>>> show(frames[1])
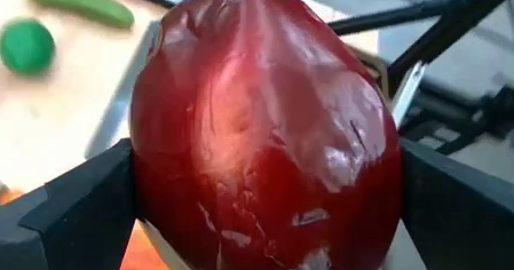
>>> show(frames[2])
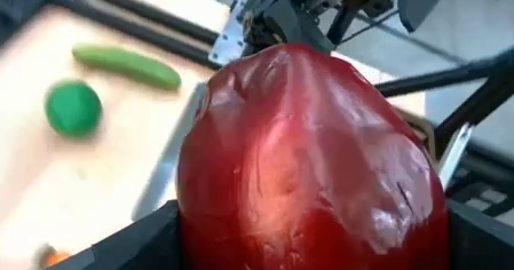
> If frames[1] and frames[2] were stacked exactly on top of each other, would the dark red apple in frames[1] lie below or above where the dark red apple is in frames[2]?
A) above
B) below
A)
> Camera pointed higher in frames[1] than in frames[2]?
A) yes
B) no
B)
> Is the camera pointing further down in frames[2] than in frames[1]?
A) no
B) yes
A)
